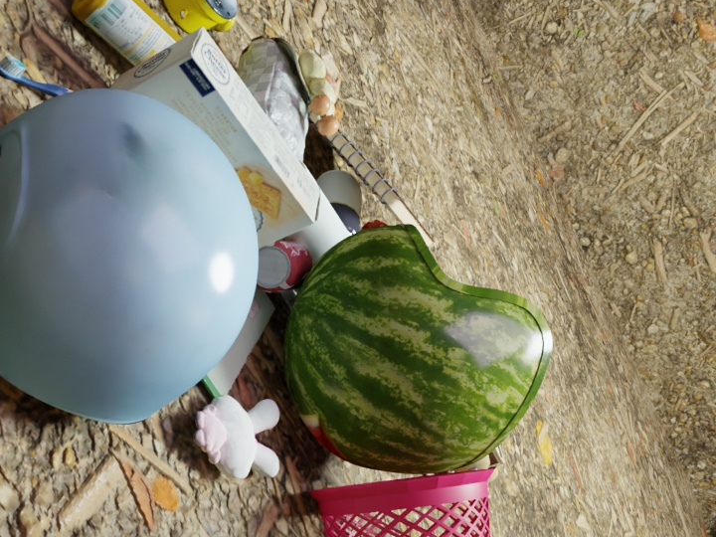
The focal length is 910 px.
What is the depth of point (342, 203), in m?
1.116
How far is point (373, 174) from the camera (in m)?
1.173
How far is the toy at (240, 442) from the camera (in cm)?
80.8
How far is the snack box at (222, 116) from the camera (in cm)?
86.6
